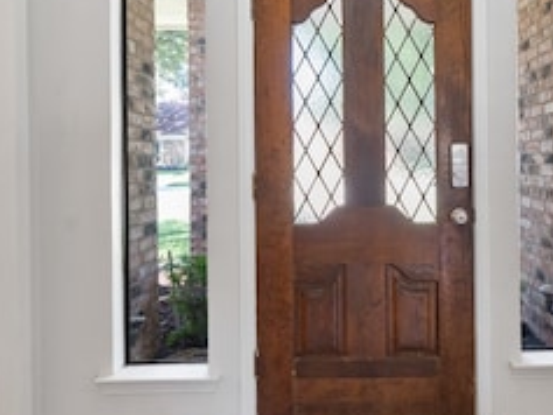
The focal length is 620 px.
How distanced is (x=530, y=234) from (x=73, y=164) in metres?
2.36

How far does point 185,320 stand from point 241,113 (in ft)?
4.51

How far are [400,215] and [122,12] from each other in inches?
58.1

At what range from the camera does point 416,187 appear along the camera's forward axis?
2588 mm

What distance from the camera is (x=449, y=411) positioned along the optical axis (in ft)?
8.59

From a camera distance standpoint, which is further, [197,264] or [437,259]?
[197,264]

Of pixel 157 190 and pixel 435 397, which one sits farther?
pixel 157 190

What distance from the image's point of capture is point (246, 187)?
260 cm

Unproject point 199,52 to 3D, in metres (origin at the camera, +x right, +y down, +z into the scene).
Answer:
(-0.43, -0.94, 3.75)

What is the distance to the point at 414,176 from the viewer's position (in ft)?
8.48

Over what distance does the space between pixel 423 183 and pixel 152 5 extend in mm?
1645

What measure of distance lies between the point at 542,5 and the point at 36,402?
2.95 m

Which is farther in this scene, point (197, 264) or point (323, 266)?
point (197, 264)

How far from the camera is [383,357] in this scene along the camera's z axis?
8.66ft

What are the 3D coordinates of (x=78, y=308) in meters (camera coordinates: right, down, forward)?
(-0.78, 0.40, 2.71)

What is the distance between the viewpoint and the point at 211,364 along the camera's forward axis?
8.78 feet

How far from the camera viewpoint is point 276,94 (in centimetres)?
258

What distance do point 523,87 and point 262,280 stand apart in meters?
1.85

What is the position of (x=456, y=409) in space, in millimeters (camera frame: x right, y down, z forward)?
(773, 844, 2615)

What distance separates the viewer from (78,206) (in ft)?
8.81

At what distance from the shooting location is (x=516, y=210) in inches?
97.6
